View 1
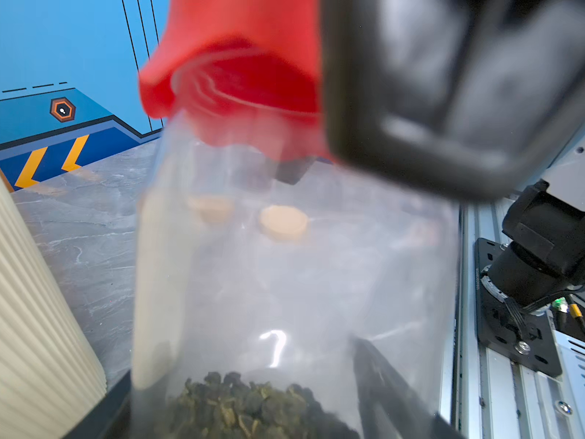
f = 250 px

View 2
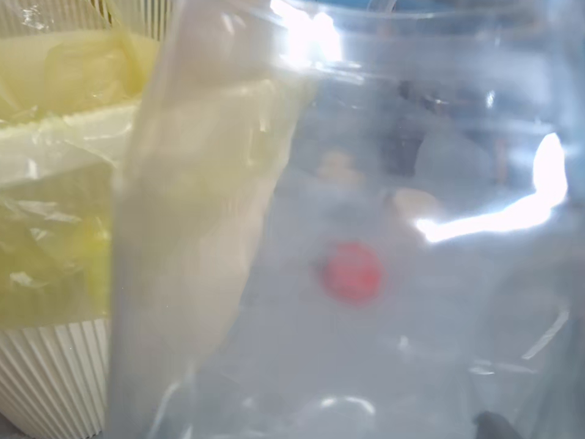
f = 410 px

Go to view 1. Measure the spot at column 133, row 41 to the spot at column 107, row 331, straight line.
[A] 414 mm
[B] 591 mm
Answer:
[B]
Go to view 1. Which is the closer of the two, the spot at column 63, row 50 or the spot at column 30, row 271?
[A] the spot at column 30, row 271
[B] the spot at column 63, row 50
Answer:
[A]
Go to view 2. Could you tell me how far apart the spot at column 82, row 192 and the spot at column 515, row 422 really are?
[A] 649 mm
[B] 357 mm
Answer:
[B]
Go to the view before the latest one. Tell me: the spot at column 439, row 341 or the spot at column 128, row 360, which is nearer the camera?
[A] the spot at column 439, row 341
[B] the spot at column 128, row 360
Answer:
[B]
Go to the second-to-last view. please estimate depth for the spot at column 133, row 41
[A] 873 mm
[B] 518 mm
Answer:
[B]
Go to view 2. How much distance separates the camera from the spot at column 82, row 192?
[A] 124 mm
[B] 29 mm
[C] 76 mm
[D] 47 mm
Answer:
[A]
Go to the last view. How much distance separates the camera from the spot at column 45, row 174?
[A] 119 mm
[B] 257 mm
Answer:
[A]
